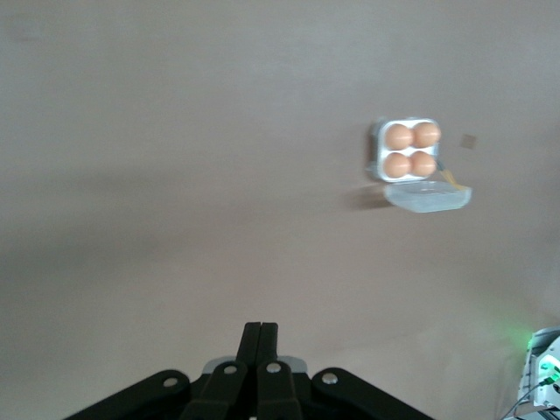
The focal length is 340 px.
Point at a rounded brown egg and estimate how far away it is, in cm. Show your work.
Location: (426, 131)
Edge pixels: (414, 134), (440, 134)
Apparent span = 440 - 414 = 26 px
Actual span ≈ 4.1 cm
Distance from the camera = focal length × actual span / apparent span = 340 × 4.1 / 26 = 53.6 cm
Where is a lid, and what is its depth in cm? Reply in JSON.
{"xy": [448, 197], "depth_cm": 49.3}
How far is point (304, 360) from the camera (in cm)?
66.8
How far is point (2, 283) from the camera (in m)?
0.489
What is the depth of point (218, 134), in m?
0.503
